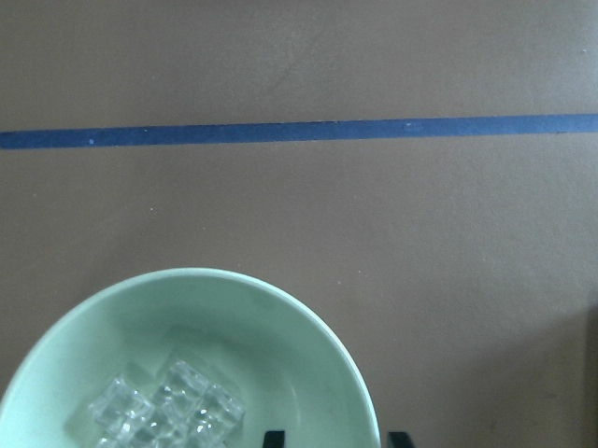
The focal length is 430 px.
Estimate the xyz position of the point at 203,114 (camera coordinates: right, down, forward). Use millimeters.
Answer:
(-50, -56, 223)

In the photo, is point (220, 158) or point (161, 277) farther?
point (220, 158)

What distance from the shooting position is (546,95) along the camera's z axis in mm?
230

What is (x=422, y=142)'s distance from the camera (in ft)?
0.735

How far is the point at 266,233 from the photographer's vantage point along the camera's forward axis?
215 millimetres

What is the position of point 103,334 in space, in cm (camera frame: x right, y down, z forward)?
(-8.1, 4.6, 17.9)

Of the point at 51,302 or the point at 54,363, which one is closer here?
the point at 54,363

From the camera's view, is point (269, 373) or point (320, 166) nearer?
point (269, 373)

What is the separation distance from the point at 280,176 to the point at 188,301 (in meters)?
0.076

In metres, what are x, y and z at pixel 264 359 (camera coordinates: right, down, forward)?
(-0.016, 0.063, 0.198)

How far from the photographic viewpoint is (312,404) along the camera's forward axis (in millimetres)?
197

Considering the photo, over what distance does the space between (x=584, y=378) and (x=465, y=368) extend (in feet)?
0.192

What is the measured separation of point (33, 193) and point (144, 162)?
0.057 metres

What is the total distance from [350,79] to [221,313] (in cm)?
13.6

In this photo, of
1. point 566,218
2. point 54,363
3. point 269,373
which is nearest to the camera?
point 54,363

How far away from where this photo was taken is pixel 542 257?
21.7 centimetres

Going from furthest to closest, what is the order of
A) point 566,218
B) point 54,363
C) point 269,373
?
point 566,218
point 269,373
point 54,363

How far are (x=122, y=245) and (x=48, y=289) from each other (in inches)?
1.61

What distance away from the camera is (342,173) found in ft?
0.723

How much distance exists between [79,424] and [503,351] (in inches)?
7.69

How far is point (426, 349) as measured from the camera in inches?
8.21

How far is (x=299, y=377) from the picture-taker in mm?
198

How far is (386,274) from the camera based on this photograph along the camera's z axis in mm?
213
